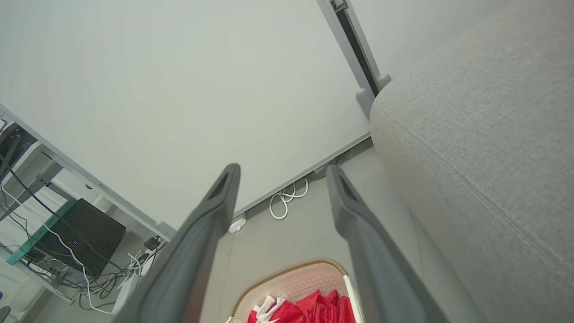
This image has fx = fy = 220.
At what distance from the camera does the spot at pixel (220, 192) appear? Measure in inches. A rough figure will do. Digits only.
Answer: 3
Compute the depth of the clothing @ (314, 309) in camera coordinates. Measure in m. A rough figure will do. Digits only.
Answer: 0.44
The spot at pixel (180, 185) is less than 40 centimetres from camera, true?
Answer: no
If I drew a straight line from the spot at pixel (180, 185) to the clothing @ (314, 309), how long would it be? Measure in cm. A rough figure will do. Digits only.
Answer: 64
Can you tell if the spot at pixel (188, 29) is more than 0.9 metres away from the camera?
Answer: no
